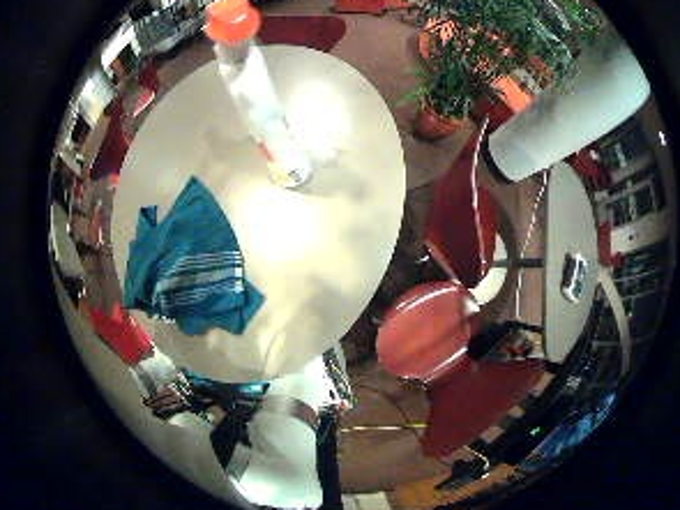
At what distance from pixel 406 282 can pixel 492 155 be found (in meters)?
1.414

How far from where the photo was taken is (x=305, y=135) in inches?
11.50

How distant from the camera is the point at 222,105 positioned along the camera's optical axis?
293mm

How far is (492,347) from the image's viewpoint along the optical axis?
0.831m

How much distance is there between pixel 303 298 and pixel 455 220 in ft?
1.259

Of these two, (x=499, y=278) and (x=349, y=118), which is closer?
(x=349, y=118)

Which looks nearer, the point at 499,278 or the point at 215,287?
the point at 215,287

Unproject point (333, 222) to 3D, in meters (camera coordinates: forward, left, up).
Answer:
(0.291, 0.012, 0.054)

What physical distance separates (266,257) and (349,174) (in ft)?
0.680

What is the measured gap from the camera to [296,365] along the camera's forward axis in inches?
11.27

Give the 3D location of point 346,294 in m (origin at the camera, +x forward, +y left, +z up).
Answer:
(0.289, -0.010, -0.065)

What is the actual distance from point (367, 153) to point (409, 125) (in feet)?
4.370

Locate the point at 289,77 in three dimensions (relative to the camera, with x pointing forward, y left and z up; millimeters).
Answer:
(293, 155, 442)

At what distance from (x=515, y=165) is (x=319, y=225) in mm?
1644

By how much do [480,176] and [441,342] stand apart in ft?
4.900

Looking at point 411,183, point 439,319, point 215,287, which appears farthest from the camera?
point 411,183

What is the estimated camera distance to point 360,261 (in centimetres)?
29.0

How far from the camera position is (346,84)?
29.2cm

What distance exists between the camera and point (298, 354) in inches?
11.30

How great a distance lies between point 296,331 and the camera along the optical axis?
28.8 cm

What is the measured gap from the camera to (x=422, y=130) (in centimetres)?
98.5

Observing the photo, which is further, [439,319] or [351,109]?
[439,319]

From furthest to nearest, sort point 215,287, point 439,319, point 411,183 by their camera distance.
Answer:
point 411,183
point 439,319
point 215,287
